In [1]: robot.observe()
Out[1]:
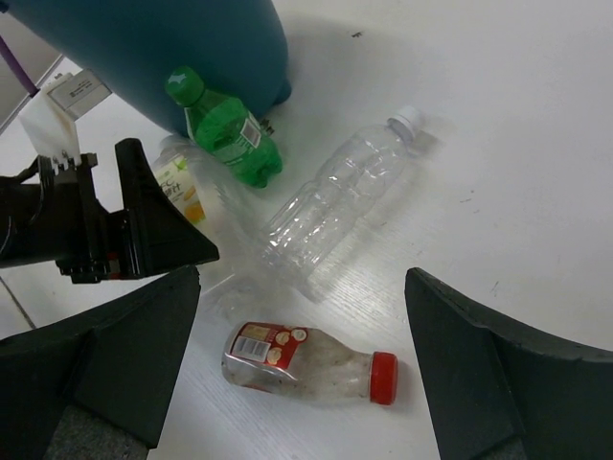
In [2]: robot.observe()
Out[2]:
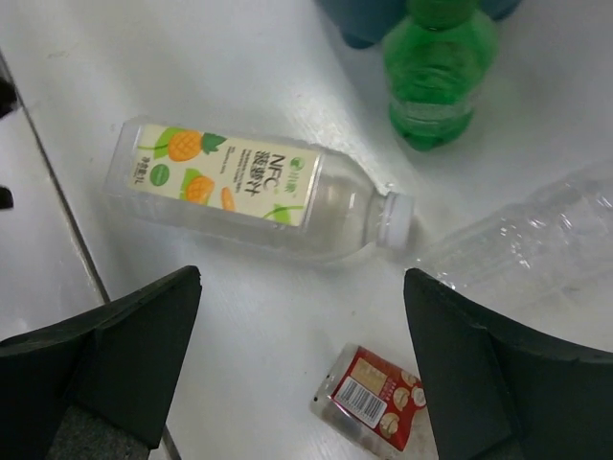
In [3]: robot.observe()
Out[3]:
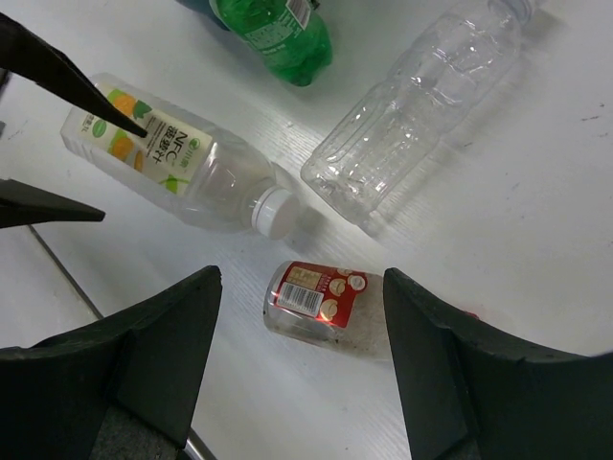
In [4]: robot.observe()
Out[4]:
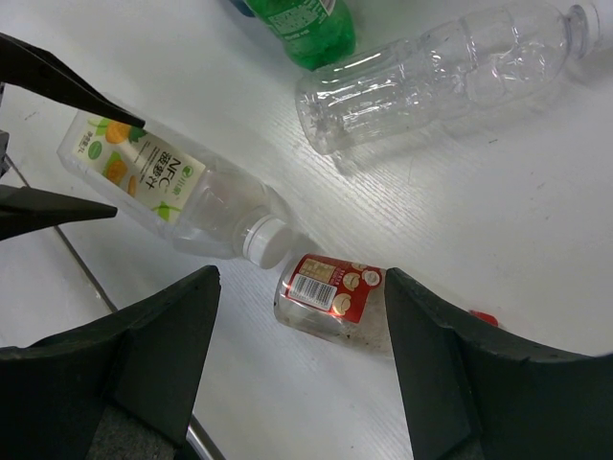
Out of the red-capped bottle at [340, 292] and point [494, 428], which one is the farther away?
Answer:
Between the red-capped bottle at [340, 292] and point [494, 428], the greater distance from the camera belongs to the red-capped bottle at [340, 292].
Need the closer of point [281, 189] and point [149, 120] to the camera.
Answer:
In the depth comparison of point [281, 189] and point [149, 120], the closer one is point [281, 189].
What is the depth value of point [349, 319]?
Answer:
Measured from the camera, point [349, 319] is 246 millimetres away.
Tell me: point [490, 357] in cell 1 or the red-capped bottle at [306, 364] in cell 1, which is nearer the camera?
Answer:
Of the two, point [490, 357] in cell 1 and the red-capped bottle at [306, 364] in cell 1, the one nearest the camera is point [490, 357] in cell 1.
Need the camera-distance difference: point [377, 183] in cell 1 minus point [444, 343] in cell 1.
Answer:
Measured from the camera, point [377, 183] in cell 1 sits behind point [444, 343] in cell 1 by 291 millimetres.
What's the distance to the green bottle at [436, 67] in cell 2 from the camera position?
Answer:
The scene depth at the green bottle at [436, 67] in cell 2 is 195 millimetres.
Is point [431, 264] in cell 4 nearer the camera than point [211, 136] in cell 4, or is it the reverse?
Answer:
The nearer to the camera, of point [431, 264] in cell 4 and point [211, 136] in cell 4, is point [431, 264] in cell 4.
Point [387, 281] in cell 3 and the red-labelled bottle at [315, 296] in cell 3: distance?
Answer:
Taking depth into account, point [387, 281] in cell 3 and the red-labelled bottle at [315, 296] in cell 3 are 129 millimetres apart.
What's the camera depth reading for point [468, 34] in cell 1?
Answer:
Looking through the camera, point [468, 34] in cell 1 is about 425 millimetres away.
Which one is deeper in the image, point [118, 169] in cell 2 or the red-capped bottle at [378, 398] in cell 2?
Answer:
As for the red-capped bottle at [378, 398] in cell 2 and point [118, 169] in cell 2, the farther away is point [118, 169] in cell 2.
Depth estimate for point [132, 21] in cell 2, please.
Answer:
In camera coordinates, point [132, 21] in cell 2 has a depth of 400 millimetres.
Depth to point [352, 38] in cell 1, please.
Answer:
Point [352, 38] in cell 1 is at a depth of 484 millimetres.
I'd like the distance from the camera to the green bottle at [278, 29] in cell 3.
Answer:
The camera is separated from the green bottle at [278, 29] in cell 3 by 262 millimetres.
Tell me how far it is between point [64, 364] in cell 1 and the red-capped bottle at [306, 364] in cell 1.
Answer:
The actual distance between point [64, 364] in cell 1 and the red-capped bottle at [306, 364] in cell 1 is close to 256 millimetres.
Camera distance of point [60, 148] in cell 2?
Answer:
The range from the camera to point [60, 148] in cell 2 is 401 millimetres.
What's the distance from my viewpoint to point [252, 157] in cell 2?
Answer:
Point [252, 157] in cell 2 has a depth from the camera of 255 millimetres.
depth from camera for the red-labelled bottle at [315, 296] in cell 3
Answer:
The scene depth at the red-labelled bottle at [315, 296] in cell 3 is 264 millimetres.
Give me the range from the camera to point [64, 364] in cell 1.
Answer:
Point [64, 364] in cell 1 has a depth from the camera of 70 millimetres.
